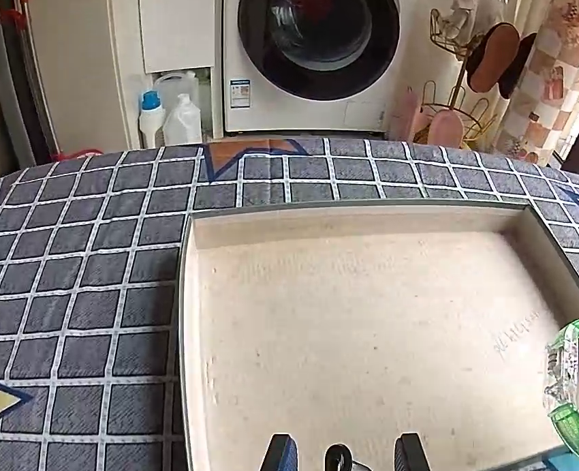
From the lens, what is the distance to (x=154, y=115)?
4.109 ft

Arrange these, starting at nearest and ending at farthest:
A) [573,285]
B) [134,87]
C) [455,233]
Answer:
[573,285] → [455,233] → [134,87]

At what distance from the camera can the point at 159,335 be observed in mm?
268

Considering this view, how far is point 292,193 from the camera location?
0.378 metres

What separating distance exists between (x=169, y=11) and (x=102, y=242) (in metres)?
1.134

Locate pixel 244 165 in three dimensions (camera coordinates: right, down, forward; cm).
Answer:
(-4.4, -6.9, 40.5)

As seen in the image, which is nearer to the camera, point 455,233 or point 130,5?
point 455,233

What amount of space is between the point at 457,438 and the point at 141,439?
0.189 meters

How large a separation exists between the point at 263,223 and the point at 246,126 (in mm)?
1220

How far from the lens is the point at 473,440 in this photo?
210 millimetres

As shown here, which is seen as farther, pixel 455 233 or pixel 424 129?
pixel 424 129

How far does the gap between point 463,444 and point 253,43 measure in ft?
4.198

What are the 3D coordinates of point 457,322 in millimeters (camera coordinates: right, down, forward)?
(118, 58, 274)

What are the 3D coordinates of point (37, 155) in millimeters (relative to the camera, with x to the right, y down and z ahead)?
(-754, -284, 1092)

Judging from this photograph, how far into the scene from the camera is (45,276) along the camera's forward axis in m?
0.307

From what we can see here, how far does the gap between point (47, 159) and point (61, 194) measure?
871 millimetres

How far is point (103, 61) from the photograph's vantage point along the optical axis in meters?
0.949

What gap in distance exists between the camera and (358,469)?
10.7cm

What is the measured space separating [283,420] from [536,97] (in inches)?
41.48

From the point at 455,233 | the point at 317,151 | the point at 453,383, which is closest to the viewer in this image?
the point at 453,383

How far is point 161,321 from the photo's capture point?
0.904ft

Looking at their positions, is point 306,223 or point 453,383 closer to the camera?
point 453,383

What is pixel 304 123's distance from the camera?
4.800 feet
